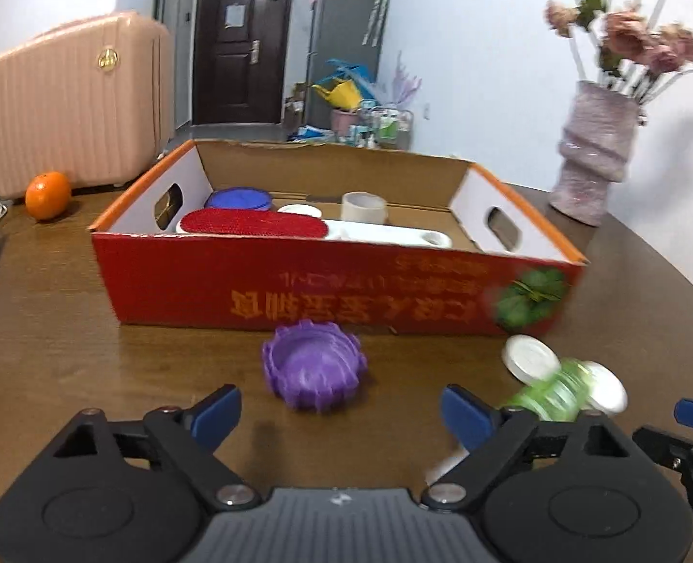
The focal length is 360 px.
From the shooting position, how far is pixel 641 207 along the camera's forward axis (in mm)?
553

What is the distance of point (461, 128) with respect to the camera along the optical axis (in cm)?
135.6

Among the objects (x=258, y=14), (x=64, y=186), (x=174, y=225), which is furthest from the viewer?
(x=258, y=14)

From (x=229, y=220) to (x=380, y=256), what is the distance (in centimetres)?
14.6

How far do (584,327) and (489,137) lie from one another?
1101 millimetres

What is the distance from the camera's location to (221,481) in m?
0.061

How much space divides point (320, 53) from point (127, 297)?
2.865 meters

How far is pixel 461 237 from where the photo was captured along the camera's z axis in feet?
1.228

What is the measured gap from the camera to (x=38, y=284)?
8.97 inches

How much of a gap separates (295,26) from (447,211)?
4.377 metres

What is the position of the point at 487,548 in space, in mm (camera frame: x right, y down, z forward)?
(23, 43, 43)

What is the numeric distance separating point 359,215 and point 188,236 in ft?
0.645

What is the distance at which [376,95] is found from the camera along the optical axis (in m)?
2.076

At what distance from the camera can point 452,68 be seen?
1.391 meters

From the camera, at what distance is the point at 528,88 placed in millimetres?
916

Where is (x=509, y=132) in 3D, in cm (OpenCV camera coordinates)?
(54.3, -50.2, 104.8)

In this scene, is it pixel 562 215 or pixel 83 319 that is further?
pixel 562 215

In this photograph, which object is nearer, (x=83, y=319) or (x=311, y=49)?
(x=83, y=319)

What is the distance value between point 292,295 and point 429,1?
2.104m

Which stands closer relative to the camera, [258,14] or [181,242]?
[181,242]

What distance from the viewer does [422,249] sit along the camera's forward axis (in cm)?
19.4

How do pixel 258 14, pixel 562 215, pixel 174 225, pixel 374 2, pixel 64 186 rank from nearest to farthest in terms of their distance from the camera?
pixel 174 225
pixel 64 186
pixel 562 215
pixel 374 2
pixel 258 14

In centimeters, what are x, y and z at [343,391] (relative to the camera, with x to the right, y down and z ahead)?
(-0.1, 5.4, 17.4)
